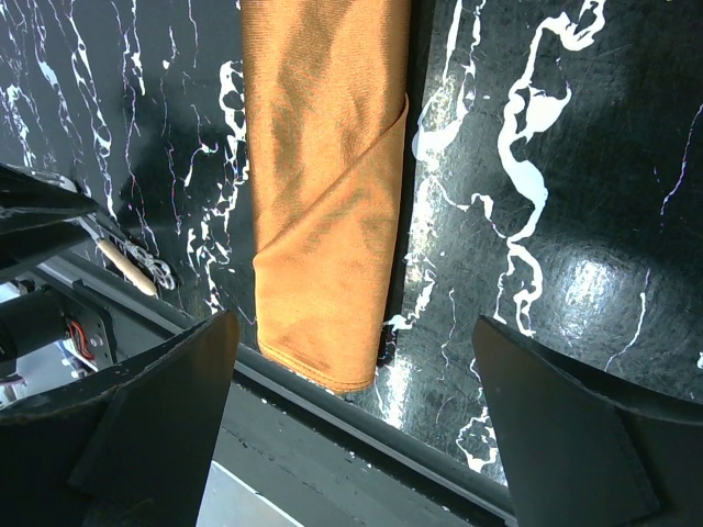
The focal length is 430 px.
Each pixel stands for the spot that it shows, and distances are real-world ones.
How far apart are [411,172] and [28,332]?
1.517ft

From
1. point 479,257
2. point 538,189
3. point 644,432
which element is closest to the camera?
point 644,432

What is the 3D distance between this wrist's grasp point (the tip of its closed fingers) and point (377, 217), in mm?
77

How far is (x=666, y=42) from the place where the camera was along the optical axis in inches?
5.57

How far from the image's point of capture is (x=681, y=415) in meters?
0.063

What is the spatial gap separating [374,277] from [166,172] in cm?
18.9

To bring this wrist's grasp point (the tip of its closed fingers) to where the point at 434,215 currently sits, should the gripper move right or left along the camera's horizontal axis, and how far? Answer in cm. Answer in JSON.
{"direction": "right", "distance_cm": 4.0}

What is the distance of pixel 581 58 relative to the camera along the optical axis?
156 millimetres

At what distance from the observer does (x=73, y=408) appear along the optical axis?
71 mm

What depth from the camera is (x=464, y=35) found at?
174 mm

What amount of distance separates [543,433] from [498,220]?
11.8 centimetres

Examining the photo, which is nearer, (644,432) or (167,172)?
(644,432)

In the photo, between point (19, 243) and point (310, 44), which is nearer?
point (310, 44)

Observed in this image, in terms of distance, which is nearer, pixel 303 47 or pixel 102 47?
pixel 303 47

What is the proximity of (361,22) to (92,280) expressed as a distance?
1.359ft

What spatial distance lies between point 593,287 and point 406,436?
173mm

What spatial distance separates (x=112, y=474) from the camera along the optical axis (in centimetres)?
7.6

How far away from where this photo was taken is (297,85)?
7.72 inches

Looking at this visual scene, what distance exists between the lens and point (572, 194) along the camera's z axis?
17.3cm

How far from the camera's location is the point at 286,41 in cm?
18.8

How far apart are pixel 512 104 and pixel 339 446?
10.01 inches

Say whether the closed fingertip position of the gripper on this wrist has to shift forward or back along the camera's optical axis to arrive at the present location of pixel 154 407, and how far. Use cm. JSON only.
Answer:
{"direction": "back", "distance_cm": 5.8}

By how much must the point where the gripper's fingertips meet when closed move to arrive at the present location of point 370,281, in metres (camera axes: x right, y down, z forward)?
(0.009, -0.012, 0.075)

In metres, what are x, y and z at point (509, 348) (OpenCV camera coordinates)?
(0.040, 0.021, 0.113)

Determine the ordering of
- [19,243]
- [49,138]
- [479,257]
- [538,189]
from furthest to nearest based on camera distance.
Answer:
[49,138]
[19,243]
[479,257]
[538,189]

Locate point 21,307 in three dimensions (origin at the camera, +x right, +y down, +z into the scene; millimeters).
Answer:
(-358, 43, 455)

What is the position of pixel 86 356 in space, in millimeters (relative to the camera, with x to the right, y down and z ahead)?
(-322, 105, 508)
